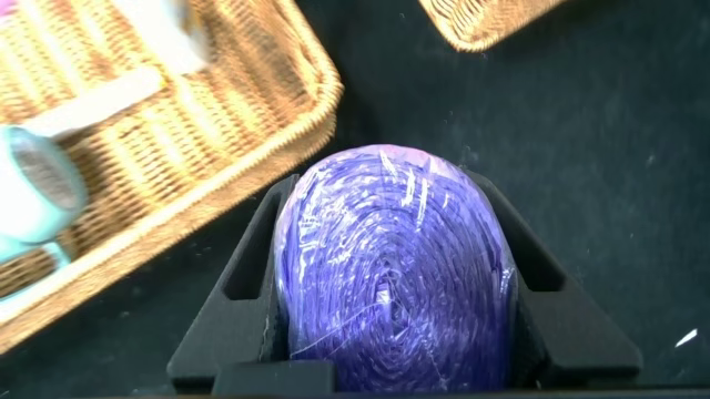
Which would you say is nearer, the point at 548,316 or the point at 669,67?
the point at 548,316

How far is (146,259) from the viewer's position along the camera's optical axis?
9.69 inches

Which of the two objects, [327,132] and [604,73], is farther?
[604,73]

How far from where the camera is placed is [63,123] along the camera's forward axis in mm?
238

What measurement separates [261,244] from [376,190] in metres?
0.032

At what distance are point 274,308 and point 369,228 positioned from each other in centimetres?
2.5

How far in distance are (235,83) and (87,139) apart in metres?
0.110

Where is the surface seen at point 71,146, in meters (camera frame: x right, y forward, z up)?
(-0.192, 0.247, 0.036)

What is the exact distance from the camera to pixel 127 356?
0.242 m

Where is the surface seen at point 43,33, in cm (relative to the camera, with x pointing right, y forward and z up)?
(-21.8, 25.5, 11.8)

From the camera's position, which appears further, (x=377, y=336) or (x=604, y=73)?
(x=604, y=73)

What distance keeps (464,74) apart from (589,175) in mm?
124

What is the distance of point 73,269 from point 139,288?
2.69 inches

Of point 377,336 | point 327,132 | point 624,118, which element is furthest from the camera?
point 624,118

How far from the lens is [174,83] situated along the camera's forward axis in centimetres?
25.8

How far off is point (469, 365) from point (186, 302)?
0.228 metres

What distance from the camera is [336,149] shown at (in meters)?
0.266

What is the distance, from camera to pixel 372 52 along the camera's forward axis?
0.907ft

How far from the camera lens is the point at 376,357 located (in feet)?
0.225

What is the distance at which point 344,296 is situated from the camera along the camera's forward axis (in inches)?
2.73

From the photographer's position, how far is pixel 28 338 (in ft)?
0.787

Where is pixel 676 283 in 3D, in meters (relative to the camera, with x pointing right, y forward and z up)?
(0.248, 0.269, -0.064)

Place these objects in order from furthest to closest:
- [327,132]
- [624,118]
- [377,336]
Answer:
[624,118] → [327,132] → [377,336]
